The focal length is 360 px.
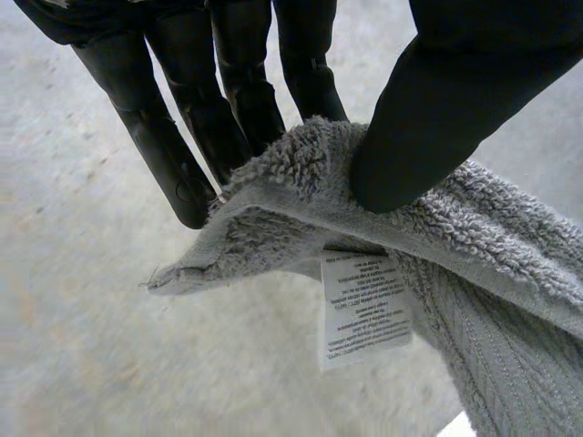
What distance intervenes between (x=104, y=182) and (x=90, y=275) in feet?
0.59

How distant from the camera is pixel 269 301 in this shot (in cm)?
70.1

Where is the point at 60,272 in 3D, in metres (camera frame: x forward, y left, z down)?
(0.622, 0.406, 0.090)

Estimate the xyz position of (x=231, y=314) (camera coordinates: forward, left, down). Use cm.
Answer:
(67.6, 11.5, 17.6)

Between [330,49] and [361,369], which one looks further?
[330,49]

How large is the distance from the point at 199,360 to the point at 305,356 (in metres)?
0.20

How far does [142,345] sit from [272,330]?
9.19 inches

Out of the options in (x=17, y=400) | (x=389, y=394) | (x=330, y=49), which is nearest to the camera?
(x=17, y=400)

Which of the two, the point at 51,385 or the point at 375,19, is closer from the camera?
the point at 51,385

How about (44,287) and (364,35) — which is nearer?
(44,287)

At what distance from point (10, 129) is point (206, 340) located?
0.55 meters

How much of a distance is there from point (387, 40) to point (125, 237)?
864 millimetres

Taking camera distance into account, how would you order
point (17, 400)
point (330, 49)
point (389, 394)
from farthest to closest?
point (330, 49)
point (389, 394)
point (17, 400)

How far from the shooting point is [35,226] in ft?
2.08

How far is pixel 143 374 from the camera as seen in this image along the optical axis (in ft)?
2.00

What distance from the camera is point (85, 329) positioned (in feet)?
1.99

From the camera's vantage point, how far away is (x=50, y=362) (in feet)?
1.90

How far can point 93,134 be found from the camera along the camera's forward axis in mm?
710

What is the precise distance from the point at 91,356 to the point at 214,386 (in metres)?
0.21

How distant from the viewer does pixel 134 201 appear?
0.69 meters

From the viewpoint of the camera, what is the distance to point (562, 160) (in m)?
1.03

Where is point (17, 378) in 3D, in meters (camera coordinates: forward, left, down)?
(0.563, 0.436, 0.249)

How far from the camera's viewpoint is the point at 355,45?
0.97 meters
